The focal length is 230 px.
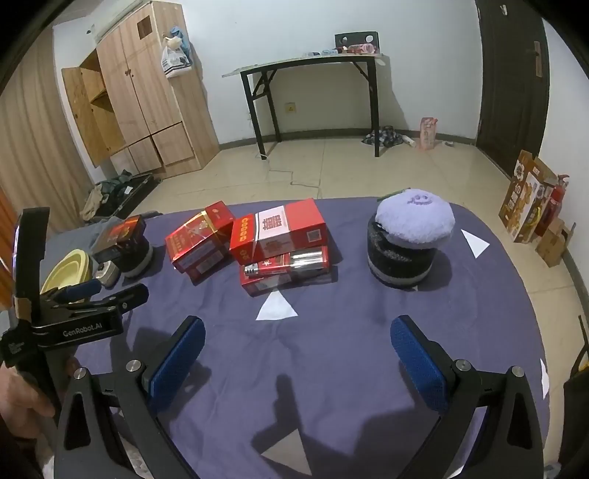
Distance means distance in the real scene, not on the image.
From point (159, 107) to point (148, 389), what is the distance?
201.6 centimetres

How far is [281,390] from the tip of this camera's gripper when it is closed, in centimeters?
7.6

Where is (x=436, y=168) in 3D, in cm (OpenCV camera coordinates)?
(93.3, -60.3, 133.3)

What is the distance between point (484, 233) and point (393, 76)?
184.7 centimetres

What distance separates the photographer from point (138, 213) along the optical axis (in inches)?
59.74

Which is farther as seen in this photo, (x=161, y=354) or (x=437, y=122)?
(x=437, y=122)

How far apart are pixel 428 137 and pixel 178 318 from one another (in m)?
1.95

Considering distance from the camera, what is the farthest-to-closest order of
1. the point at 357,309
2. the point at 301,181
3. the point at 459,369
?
the point at 301,181, the point at 357,309, the point at 459,369

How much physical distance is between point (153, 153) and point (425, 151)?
7.329 ft

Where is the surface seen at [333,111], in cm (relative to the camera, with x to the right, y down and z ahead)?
(27.9, -120.3, 166.9)

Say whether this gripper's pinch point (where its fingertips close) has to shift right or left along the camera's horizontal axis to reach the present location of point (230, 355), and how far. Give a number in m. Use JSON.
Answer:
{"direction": "left", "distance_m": 0.062}

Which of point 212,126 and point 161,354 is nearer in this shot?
point 161,354

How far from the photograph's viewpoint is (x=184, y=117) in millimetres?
1428

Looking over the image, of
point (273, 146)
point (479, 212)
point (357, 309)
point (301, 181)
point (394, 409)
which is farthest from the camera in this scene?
point (273, 146)

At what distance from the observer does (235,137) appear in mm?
1938

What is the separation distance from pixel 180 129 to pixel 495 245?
198.5 cm

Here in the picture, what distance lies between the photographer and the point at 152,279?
0.27 meters

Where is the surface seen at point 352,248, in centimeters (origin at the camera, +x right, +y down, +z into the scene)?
(5.4, -0.9, 23.9)

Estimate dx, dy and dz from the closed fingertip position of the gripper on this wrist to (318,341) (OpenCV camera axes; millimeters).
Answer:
(15, 32, 56)

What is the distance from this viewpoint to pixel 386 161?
144.6 cm

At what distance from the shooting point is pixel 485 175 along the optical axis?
1225mm

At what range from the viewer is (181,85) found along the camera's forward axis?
1.29 metres

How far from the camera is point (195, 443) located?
0.14 metres

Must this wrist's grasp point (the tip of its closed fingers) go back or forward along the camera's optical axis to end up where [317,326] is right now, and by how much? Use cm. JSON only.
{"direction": "forward", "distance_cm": 6.5}

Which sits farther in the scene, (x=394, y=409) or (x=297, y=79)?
(x=297, y=79)

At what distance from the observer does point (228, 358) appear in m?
0.19

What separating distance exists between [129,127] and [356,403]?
231.8cm
